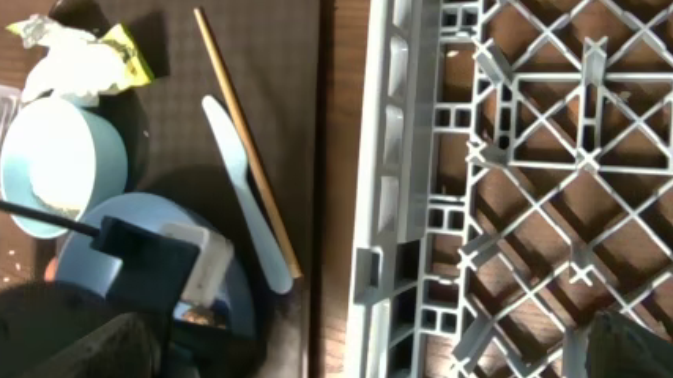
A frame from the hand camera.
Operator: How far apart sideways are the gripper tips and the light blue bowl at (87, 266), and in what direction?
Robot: left by 23.0 cm
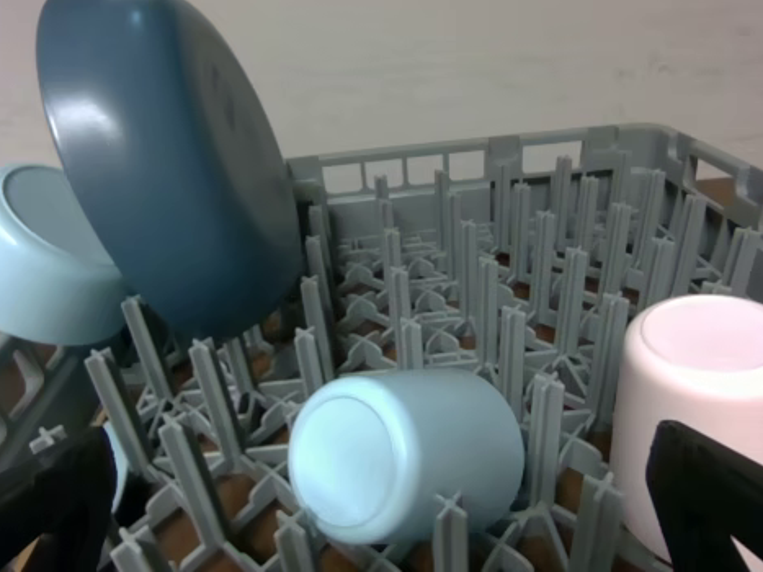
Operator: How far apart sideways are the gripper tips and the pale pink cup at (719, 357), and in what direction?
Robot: right by 11.4 cm
